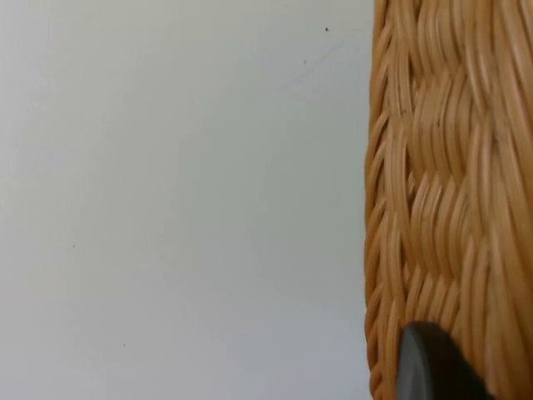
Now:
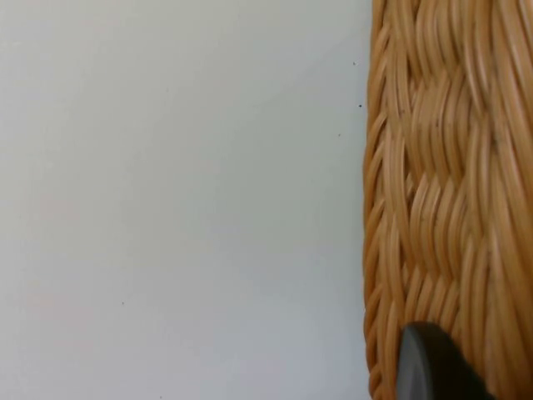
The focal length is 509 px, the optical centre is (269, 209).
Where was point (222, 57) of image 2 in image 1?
out of view
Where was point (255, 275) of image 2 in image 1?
[218, 215]
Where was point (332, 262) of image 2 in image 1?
[305, 199]
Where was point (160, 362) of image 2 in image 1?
[118, 309]
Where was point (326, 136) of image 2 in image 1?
[289, 61]
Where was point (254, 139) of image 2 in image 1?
[208, 66]
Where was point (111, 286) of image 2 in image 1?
[57, 229]
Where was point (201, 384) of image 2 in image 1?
[165, 331]
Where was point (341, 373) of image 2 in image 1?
[321, 317]
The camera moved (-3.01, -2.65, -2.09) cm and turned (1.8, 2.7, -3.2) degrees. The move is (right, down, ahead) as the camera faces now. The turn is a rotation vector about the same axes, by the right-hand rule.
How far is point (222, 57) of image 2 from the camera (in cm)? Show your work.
In image 1: out of view, so can't triangulate
Depth by eye ≈ 26.4 cm
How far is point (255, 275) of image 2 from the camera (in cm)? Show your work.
In image 1: (218, 215)
Lens distortion: small
Corrected for the turn = (218, 215) rotated by (-1.8, -2.7, 3.2) degrees = (193, 228)
Disparity in x = 193 - 255 = -62 px
Pixels from centre = 193 - 269 = -76 px
Depth = (focal length * move right - pixels from centre * move ahead) / disparity = (509 * (-3.01) - (-76) * (-2.09)) / (-62) = (-1532.09 - 158.84) / (-62) = -1690.93 / (-62) = 27.3 cm
